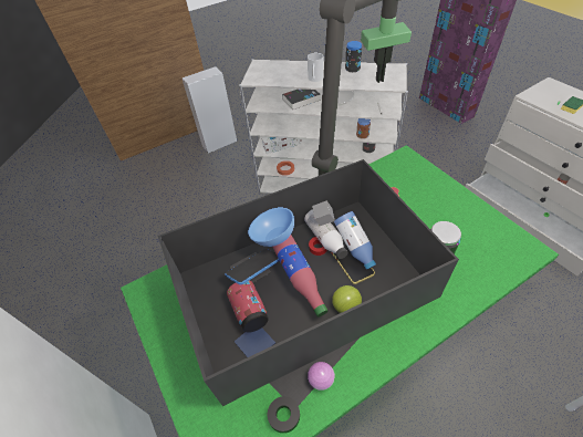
Question: Is the bottle near (300, 273) at less than 44 centimetres from the camera? Return a boolean.
Answer: false

Question: Tell me how far it is between the bowl near (272, 227) and the block near (323, 212).
Answer: In the real scene, the bowl near (272, 227) and the block near (323, 212) are separated by 14.2 centimetres, point to point.

Question: Okay, the surface at (231, 236) versus the surface at (246, 322): which one's closer to the camera?
Answer: Of the two, the surface at (231, 236) and the surface at (246, 322), the one nearest the camera is the surface at (246, 322).

Question: In this picture, how far from the camera is the surface at (321, 238)?
Answer: The surface at (321, 238) lies at roughly 103.8 centimetres from the camera.

Question: I need to know: is the surface at (569, 354) nearer the camera than the surface at (195, 274) is? Return a boolean.
Answer: false

Question: Assess if the bowl near (272, 227) is at a larger distance from the camera than the surface at (464, 432). Return a boolean.
Answer: false

Question: Report the depth value at the block near (323, 212).
Answer: The camera's distance to the block near (323, 212) comes out to 100.9 centimetres.

